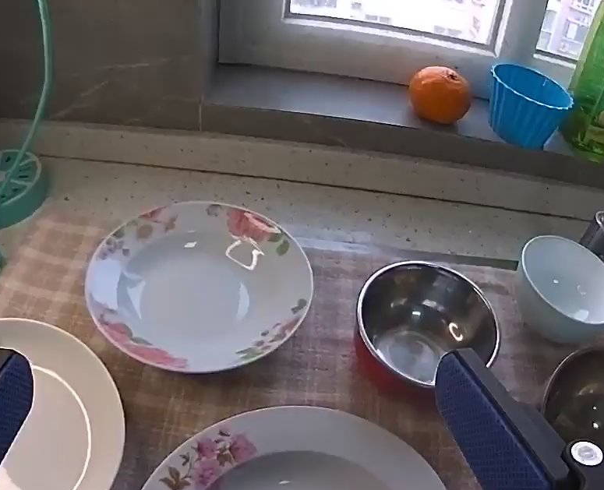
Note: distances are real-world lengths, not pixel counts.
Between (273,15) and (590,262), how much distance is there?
0.466 m

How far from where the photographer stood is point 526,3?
0.525 meters

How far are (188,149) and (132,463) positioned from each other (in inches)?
14.43

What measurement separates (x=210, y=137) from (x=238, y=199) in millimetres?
79

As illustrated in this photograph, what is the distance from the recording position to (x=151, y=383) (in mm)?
329

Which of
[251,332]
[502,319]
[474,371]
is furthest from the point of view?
[502,319]

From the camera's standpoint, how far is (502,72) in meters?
0.551

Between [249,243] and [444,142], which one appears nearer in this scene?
[249,243]

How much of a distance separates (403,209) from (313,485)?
1.164 ft

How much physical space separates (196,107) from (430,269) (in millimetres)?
317

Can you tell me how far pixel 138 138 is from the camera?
531mm

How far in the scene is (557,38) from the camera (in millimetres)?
594

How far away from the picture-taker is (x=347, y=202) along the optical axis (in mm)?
556

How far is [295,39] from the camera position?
1.877 feet

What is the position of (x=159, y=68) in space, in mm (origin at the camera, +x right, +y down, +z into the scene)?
(-153, -192, 481)

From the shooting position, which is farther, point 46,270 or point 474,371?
point 46,270

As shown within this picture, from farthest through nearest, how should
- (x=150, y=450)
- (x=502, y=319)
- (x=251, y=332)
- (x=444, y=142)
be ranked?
(x=444, y=142) > (x=502, y=319) > (x=251, y=332) > (x=150, y=450)

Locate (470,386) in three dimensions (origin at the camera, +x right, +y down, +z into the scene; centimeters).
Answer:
(3.7, 3.1, 9.7)

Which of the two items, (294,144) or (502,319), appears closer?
(502,319)

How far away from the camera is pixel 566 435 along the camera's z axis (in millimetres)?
286

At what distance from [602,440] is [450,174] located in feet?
1.169

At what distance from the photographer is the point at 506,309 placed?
424mm

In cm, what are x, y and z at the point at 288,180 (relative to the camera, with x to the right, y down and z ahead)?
(-1.5, -7.7, 56.7)
